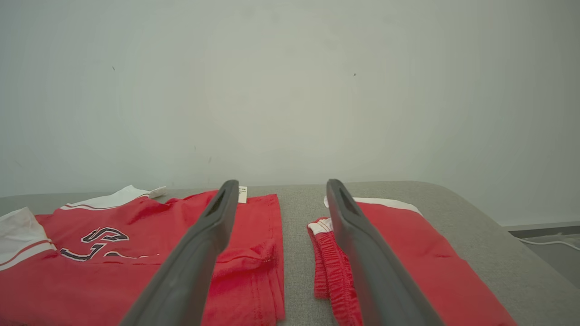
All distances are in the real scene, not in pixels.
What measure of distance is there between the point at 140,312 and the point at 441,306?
8.39 inches

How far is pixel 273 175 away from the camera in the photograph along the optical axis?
1.983 feet

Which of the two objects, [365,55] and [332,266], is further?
[365,55]

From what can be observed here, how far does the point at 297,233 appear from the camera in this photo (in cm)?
29.4

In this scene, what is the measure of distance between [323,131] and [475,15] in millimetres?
415

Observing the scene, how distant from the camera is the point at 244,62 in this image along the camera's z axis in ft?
1.62

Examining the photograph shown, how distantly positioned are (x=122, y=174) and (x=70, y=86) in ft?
0.80

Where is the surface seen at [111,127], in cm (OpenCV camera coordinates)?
(-44.6, -8.6, 54.9)

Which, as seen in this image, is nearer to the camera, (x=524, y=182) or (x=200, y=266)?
(x=200, y=266)

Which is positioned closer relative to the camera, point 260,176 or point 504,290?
point 504,290

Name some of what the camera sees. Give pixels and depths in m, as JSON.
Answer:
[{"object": "garment", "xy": [136, 253], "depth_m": 0.258}]

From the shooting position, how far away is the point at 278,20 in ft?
1.51

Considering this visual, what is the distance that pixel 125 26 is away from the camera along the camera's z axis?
1.514 feet

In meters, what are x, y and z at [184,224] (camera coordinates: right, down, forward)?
(-0.139, 0.083, 0.295)

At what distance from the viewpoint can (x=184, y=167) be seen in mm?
596

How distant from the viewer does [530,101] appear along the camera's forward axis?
531 millimetres

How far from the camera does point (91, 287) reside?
20.8 centimetres

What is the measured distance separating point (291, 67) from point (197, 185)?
0.40 metres
